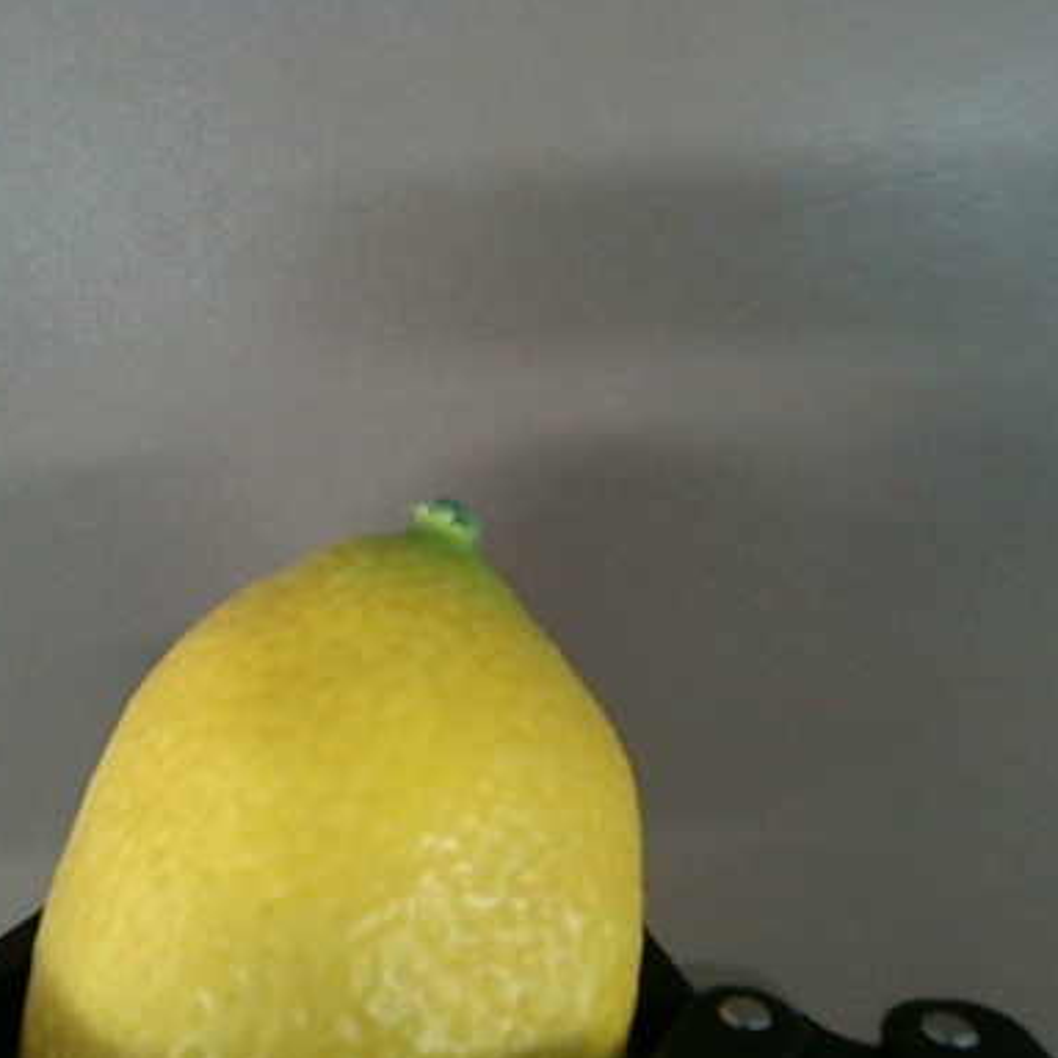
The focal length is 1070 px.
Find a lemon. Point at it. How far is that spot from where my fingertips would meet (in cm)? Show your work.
Where the fingertips would meet: pixel (347, 916), depth ~ 16.4 cm
Lemon: pixel (341, 935), depth ~ 8.9 cm
Forward = object depth - fingertip depth = 8.9 - 16.4 = -7.5 cm
Right of the fingertips ~ 0.4 cm
Down from the fingertips ~ -2.7 cm
Straight-line distance = sqrt(forward**2 + right**2 + down**2) = sqrt((-7.5)**2 + 0.4**2 + (-2.7)**2) = 8.0 cm
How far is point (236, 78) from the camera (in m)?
0.19
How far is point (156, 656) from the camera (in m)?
0.21
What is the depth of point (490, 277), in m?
0.20
